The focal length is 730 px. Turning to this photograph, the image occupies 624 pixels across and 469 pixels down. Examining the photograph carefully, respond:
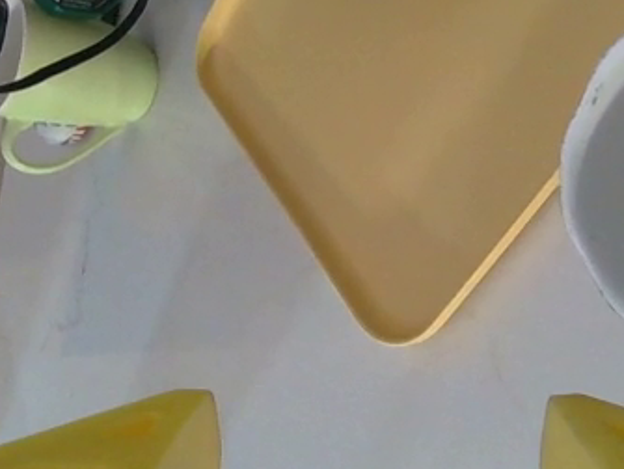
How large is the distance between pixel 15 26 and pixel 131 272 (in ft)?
0.620

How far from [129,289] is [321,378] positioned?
0.210 m

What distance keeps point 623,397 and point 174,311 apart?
313 millimetres

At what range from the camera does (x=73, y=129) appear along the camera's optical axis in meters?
0.596

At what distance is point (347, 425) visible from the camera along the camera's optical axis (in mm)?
383

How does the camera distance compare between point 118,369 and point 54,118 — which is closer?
point 54,118

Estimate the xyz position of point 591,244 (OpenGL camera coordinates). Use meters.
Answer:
(0.068, -0.003, -0.174)

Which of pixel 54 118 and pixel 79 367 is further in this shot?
pixel 79 367

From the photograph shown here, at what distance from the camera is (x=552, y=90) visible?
0.985ft

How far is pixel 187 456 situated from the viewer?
83 millimetres

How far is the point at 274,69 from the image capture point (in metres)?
0.440

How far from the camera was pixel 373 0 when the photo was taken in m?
0.383

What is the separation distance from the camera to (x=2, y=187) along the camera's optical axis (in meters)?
0.755

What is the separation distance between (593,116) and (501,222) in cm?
14.2

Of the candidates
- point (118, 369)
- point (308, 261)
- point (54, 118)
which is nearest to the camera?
point (308, 261)

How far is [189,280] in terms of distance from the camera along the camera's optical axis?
0.498 m

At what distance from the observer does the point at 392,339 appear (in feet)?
1.147

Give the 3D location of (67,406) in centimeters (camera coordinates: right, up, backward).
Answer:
(-19.2, -13.5, -61.0)

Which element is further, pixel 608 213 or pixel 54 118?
pixel 54 118

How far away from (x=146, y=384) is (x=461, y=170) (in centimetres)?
29.7

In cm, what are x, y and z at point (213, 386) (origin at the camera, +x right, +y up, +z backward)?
(-6.0, -9.3, -47.1)

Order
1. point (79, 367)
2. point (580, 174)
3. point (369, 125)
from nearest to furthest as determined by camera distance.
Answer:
point (580, 174), point (369, 125), point (79, 367)

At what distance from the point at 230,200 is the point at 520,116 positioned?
0.701ft
